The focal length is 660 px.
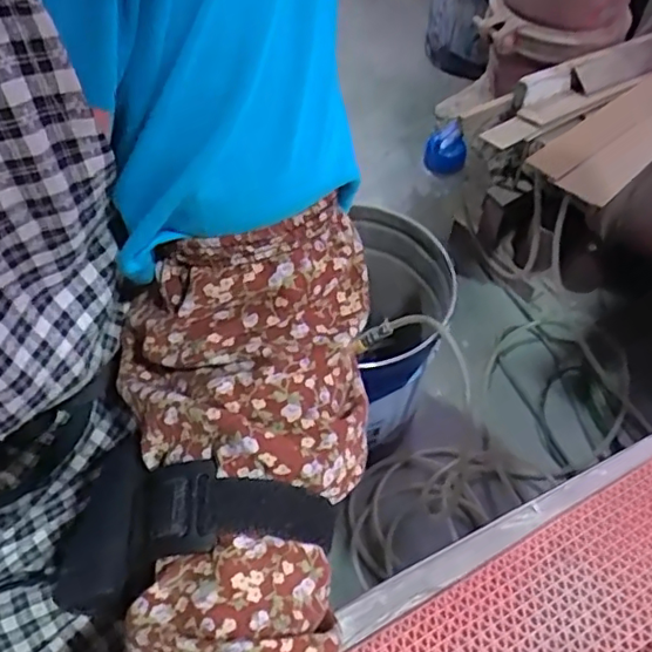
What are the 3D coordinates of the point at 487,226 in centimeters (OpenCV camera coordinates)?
(31.6, -19.4, 129.8)

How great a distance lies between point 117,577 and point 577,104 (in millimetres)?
1029

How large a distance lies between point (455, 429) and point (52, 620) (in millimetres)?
866

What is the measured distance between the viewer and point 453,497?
1.028m

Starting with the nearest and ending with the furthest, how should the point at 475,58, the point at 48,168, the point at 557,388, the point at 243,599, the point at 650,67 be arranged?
1. the point at 48,168
2. the point at 243,599
3. the point at 650,67
4. the point at 557,388
5. the point at 475,58

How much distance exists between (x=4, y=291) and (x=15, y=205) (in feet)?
0.140

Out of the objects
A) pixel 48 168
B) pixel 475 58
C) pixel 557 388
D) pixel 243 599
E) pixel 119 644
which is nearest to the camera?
pixel 48 168

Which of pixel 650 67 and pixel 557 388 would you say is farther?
pixel 557 388

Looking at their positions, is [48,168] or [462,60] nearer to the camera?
[48,168]

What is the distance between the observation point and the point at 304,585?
0.253 m

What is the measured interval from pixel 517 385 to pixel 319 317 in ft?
3.235

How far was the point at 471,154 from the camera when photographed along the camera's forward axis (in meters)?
1.273

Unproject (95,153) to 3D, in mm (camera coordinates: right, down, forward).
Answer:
(-75, -57, 216)

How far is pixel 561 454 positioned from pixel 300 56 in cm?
106.6

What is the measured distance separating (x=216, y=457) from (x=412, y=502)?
861mm

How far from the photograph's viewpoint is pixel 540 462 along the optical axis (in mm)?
1146

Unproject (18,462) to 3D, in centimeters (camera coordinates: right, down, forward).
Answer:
(-15.8, 7.0, 34.1)

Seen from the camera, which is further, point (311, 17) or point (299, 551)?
point (299, 551)

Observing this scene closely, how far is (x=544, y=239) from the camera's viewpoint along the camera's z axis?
1164mm

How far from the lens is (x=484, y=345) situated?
1267mm

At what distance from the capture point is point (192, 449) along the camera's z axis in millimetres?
267

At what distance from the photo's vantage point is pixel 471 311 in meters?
1.297

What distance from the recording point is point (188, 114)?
0.707 feet
